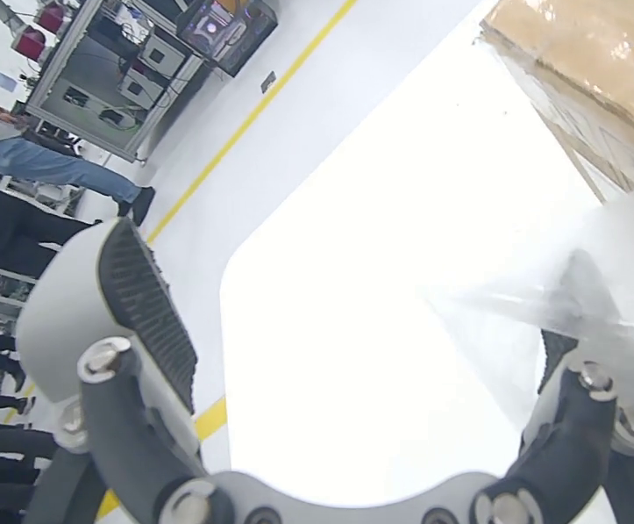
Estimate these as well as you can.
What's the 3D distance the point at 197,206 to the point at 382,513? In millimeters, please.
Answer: 2551 millimeters
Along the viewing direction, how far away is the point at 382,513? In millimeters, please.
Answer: 62 millimeters
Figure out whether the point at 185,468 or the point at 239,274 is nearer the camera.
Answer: the point at 185,468
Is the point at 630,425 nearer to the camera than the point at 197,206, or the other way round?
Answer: the point at 630,425
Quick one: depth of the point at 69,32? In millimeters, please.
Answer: 2912 millimeters
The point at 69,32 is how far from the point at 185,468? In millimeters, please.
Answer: 3704 millimeters
